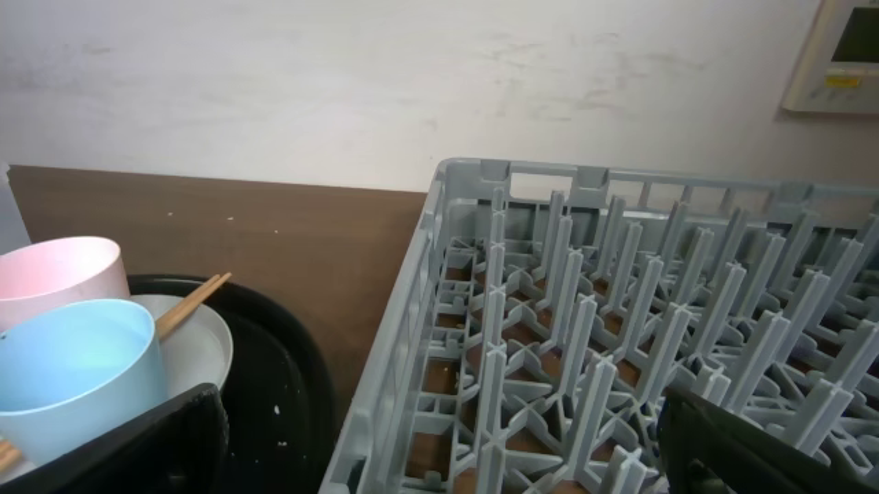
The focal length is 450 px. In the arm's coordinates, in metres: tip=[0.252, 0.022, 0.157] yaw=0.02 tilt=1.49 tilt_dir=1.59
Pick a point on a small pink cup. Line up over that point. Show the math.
Small pink cup: pixel (62, 272)
Spot straight below the gripper: below the image
Gap right in the image ≈ -0.252 m
Gap up in the image ≈ 0.185 m
Image right, in the arm's axes = (cos(yaw), sin(yaw)) = (cos(0.02), sin(0.02)) = (1.000, 0.020)
Image up, in the arm's axes = (-sin(yaw), cos(yaw)) = (-0.020, 1.000)
Move = gap right × image right + gap up × image up = -0.252 × (1.000, 0.020) + 0.185 × (-0.020, 1.000) = (-0.256, 0.180) m
Target = tip + move = (0.252, 0.022) + (-0.256, 0.180) = (-0.004, 0.202) m
Distance to move = √((-0.256)² + 0.180²) = 0.313 m
Already lined up (within 0.02 m)? 0.313 ≥ 0.02, so no
